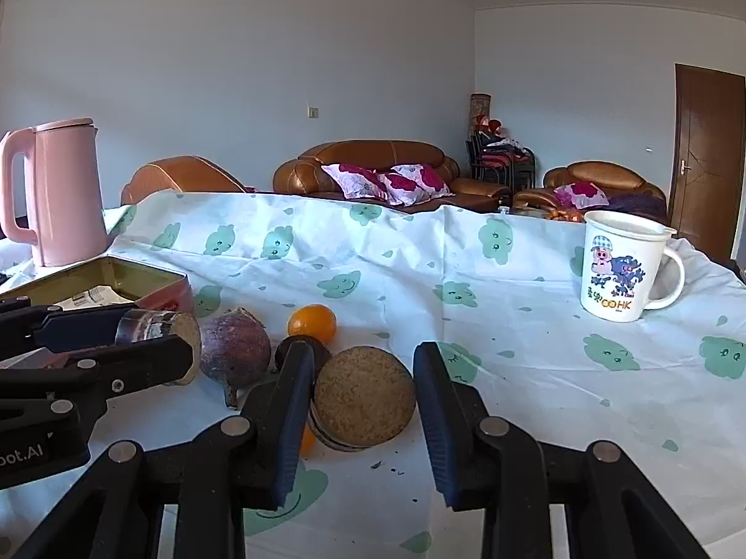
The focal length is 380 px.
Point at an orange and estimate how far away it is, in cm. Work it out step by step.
Position in the image: (316, 321)
Edge pixels: (290, 316), (336, 327)
Size in the image = sqrt((336 - 290)^2 + (327 - 316)^2) = 47 px
Real size: about 3.5 cm
Distance = focal length * real size / size in the image = 380 * 3.5 / 47 = 28.3 cm
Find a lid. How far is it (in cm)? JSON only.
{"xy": [67, 122], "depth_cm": 40.6}
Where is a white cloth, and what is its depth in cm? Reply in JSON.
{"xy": [371, 554], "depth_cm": 12.2}
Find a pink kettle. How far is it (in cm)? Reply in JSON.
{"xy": [67, 232], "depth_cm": 44.2}
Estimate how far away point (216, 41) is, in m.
2.31
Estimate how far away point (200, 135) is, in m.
2.44
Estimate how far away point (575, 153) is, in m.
3.70
